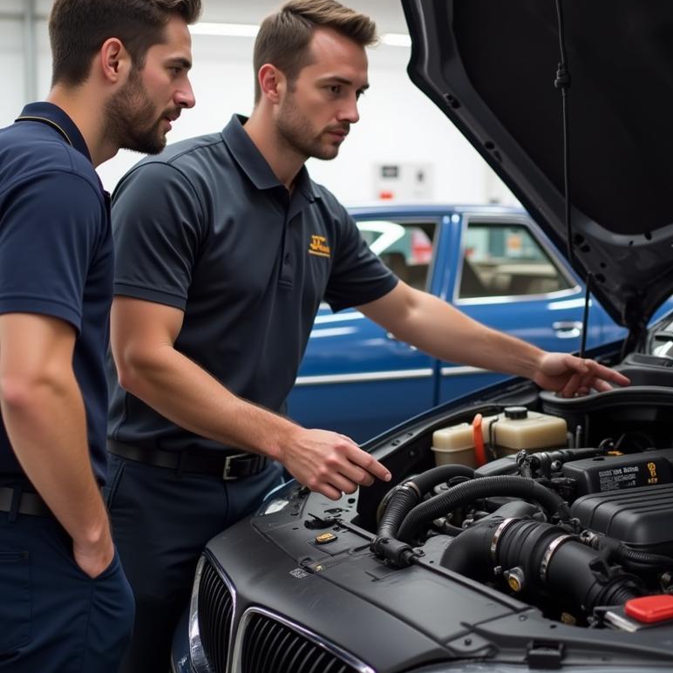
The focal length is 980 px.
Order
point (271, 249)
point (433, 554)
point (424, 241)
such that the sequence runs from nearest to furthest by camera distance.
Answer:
point (433, 554) → point (271, 249) → point (424, 241)

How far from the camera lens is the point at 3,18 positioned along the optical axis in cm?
1057

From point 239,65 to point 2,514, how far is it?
10.6m

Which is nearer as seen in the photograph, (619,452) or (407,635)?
(407,635)

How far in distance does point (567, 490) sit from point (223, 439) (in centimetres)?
76

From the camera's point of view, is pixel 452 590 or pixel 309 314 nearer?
pixel 452 590

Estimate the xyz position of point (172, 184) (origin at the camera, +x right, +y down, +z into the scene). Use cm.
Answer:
(-37, -35, 224)

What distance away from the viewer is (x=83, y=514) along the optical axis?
1644mm

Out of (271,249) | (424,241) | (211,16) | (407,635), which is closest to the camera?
(407,635)

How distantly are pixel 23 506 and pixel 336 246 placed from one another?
128 cm

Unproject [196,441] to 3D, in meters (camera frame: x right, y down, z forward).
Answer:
(-0.32, 0.24, 2.28)

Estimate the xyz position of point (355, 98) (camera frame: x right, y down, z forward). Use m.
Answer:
(0.05, -0.61, 2.51)

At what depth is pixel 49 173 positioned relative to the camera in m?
1.58

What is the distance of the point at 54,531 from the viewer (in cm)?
168

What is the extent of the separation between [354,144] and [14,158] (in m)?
10.8

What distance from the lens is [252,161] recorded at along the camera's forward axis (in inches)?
95.5

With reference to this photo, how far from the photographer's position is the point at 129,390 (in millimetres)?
2178

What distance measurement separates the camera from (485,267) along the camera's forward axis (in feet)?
17.8

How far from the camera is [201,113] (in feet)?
37.6

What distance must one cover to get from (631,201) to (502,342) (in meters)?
0.51

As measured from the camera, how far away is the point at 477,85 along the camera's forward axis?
2497mm

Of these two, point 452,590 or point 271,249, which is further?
point 271,249

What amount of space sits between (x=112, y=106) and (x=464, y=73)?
1.02 metres
